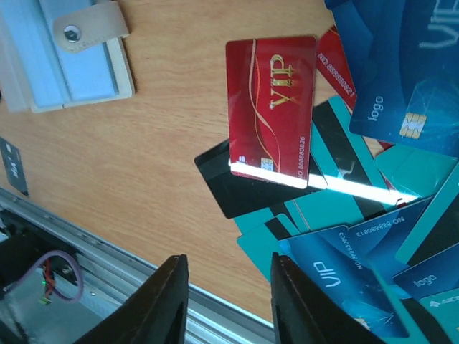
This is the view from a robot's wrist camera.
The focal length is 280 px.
**Question:** Which has less clearance from the photo's bottom edge, the red VIP card at 270,71 or the teal VIP card at 442,304?
Options: the teal VIP card | the red VIP card
**Answer:** the teal VIP card

**Question:** To shift a digital zoom from framing the red VIP card at 270,71 to framing the teal VIP card at 442,304, which horizontal direction must the view pan in the image, left or right?
Options: right | left
**Answer:** right

**Question:** If the image were flipped so that left becomes right, which side of the red VIP card at 270,71 would the teal VIP card at 442,304 be on, right or left?
Options: right | left
**Answer:** left

